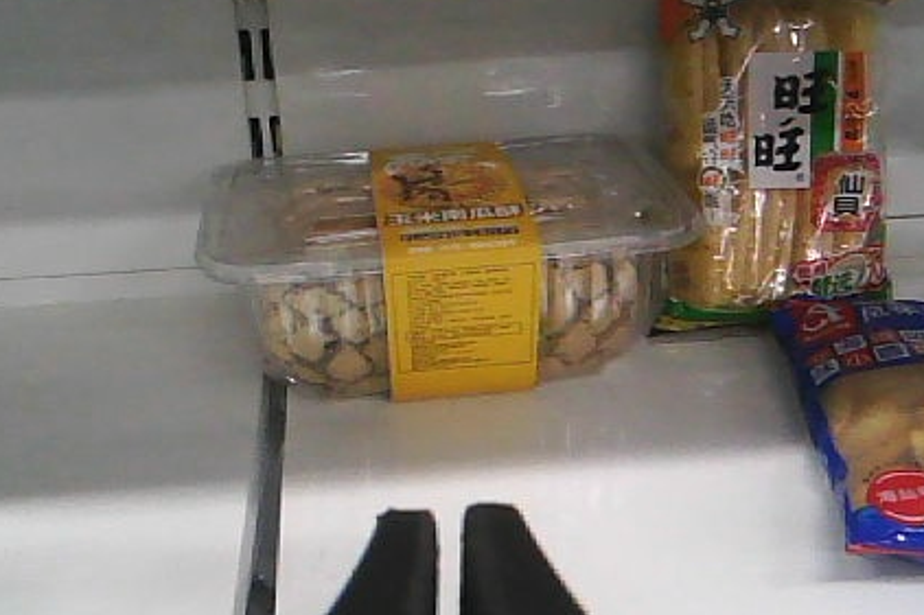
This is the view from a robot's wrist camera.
Q: Looking at this frame, how far are the fingertips from the yellow label? No need to be exact. Tell me briefly.
A: Measured at the fingertips, my distance to the yellow label is 37 cm.
